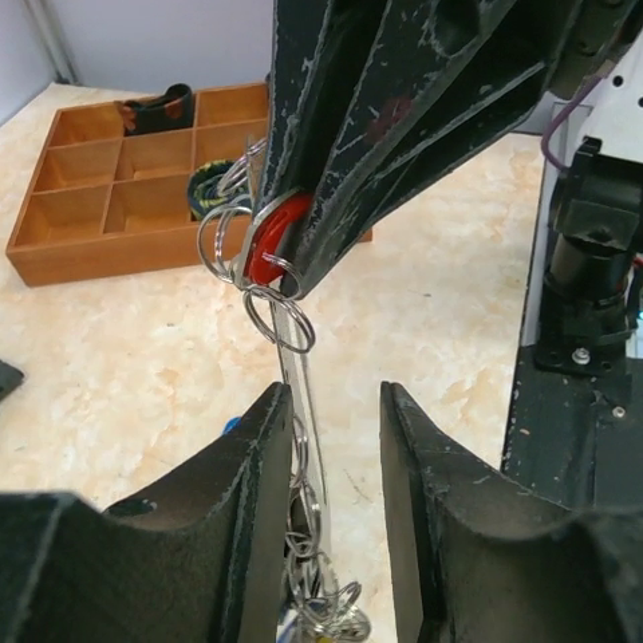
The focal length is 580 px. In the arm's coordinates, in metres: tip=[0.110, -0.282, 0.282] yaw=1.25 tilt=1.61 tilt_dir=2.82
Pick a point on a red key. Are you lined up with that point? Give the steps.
Red key: at (269, 251)
Spot straight below the gripper: below the picture
Error right in the picture ~ -0.011 m
Error up in the picture ~ 0.010 m
Picture right, in the arm's axes = (cos(yaw), sin(yaw)) = (cos(1.25), sin(1.25)) = (0.315, 0.949)
Picture up, in the arm's axes = (-sin(yaw), cos(yaw)) = (-0.949, 0.315)
Move = error right * picture right + error up * picture up = -0.011 * (0.315, 0.949) + 0.010 * (-0.949, 0.315) = (-0.013, -0.007) m
Target = tip + move = (0.110, -0.282) + (-0.013, -0.007) = (0.097, -0.289) m
Length of the move = sqrt((-0.013)**2 + (-0.007)**2) = 0.015 m
Lined up (within 0.02 m)? 0.015 < 0.02, so yes
